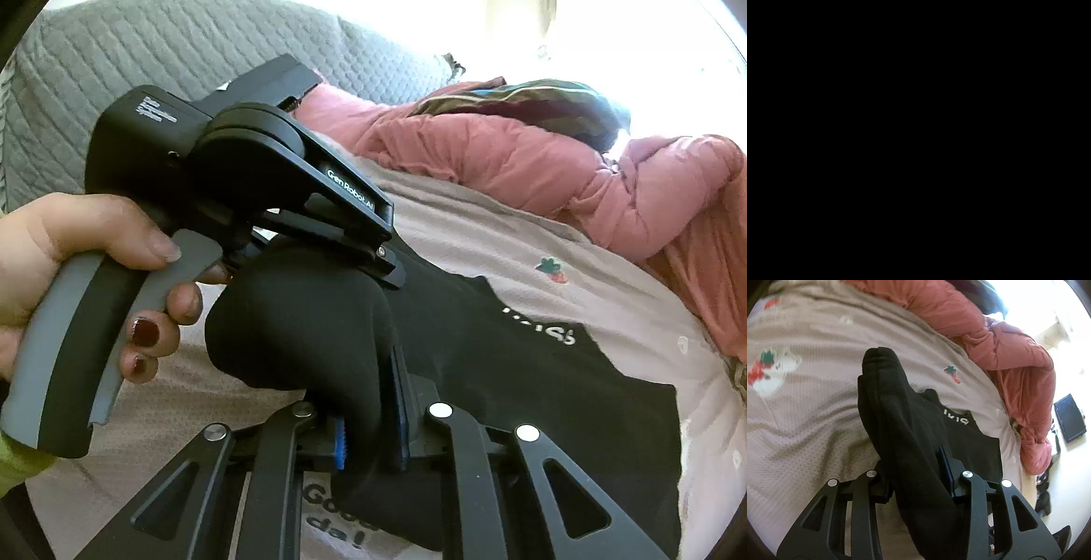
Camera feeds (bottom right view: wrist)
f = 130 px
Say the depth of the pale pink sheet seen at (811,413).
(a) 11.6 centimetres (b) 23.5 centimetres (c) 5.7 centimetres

a

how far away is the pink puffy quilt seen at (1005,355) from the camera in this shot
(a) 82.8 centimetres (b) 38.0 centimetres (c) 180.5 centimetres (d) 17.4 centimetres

b

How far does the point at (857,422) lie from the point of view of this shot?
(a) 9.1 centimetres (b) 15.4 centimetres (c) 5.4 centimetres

b

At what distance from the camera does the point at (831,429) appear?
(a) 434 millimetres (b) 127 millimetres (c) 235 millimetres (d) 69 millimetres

b

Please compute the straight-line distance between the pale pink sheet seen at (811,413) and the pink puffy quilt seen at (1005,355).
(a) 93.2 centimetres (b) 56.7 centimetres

b

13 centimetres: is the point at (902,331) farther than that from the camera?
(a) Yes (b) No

a

